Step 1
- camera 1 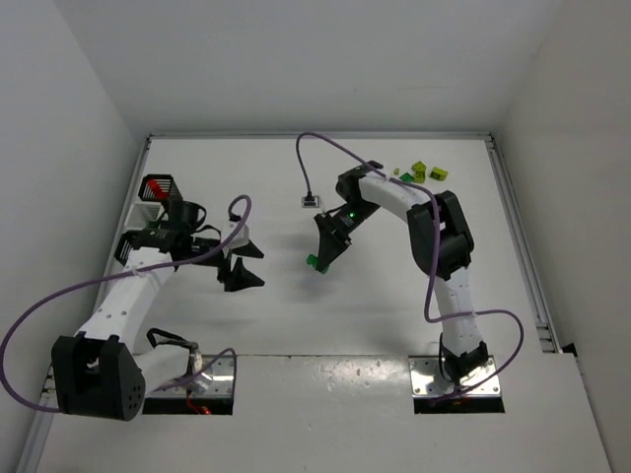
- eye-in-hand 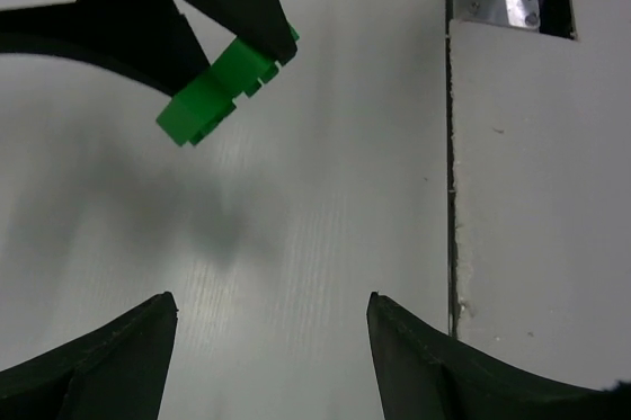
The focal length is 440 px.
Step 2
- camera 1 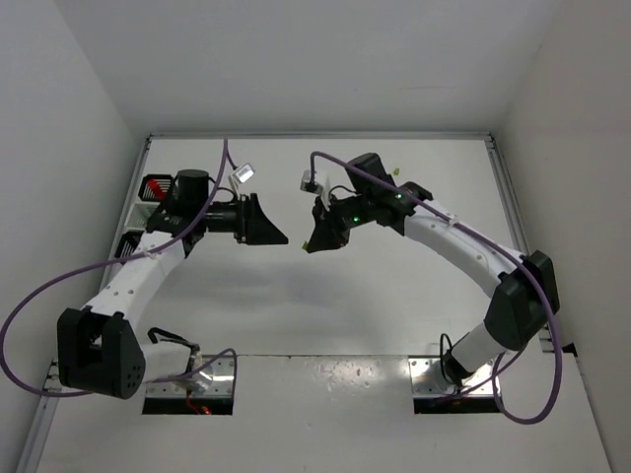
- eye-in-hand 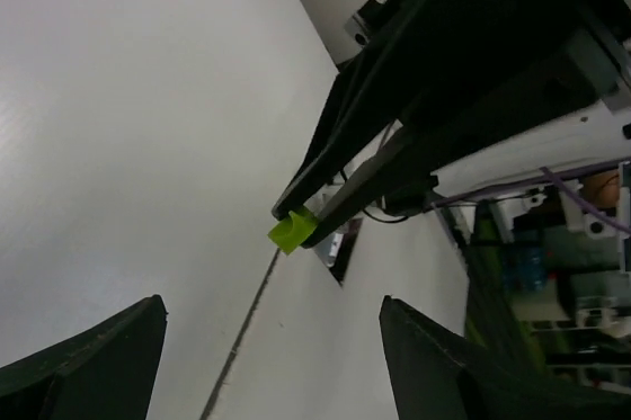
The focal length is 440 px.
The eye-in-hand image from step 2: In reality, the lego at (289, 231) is 0.5 inches wide.
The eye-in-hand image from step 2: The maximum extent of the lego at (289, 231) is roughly 0.8 inches.
